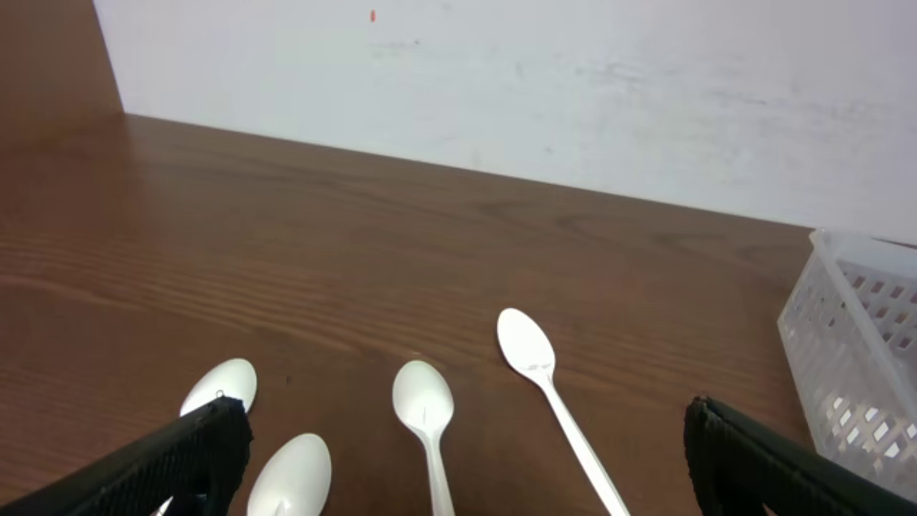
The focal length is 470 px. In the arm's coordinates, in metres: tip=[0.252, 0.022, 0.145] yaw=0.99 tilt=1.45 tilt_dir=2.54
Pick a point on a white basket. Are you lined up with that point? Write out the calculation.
White basket: pixel (848, 317)
Going straight down, the gripper lands: below the image
Offset right in the image ≈ 0.260 m
Offset up in the image ≈ 0.165 m
Image right, in the arm's axes = (cos(yaw), sin(yaw)) = (cos(0.99), sin(0.99)) = (0.549, 0.836)
Image up, in the arm's axes = (-sin(yaw), cos(yaw)) = (-0.836, 0.549)
Move = offset right × image right + offset up × image up = 0.260 × (0.549, 0.836) + 0.165 × (-0.836, 0.549) = (0.005, 0.308) m
Target = tip + move = (0.252, 0.022) + (0.005, 0.308) = (0.257, 0.330) m
Distance to move = √(0.005² + 0.308²) = 0.308 m
Lined up (within 0.02 m)? 0.308 ≥ 0.02, so no
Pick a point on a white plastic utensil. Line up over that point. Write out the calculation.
White plastic utensil: pixel (526, 349)
Going straight down, the gripper lands: below the image
Offset right in the image ≈ 0.067 m
Offset up in the image ≈ 0.183 m
Image right, in the arm's axes = (cos(yaw), sin(yaw)) = (cos(0.99), sin(0.99)) = (0.549, 0.836)
Image up, in the arm's axes = (-sin(yaw), cos(yaw)) = (-0.836, 0.549)
Move = offset right × image right + offset up × image up = 0.067 × (0.549, 0.836) + 0.183 × (-0.836, 0.549) = (-0.116, 0.156) m
Target = tip + move = (0.252, 0.022) + (-0.116, 0.156) = (0.136, 0.178) m
Distance to move = √((-0.116)² + 0.156²) = 0.194 m
Lined up before the move (within 0.02 m)? 0.194 ≥ 0.02, so no
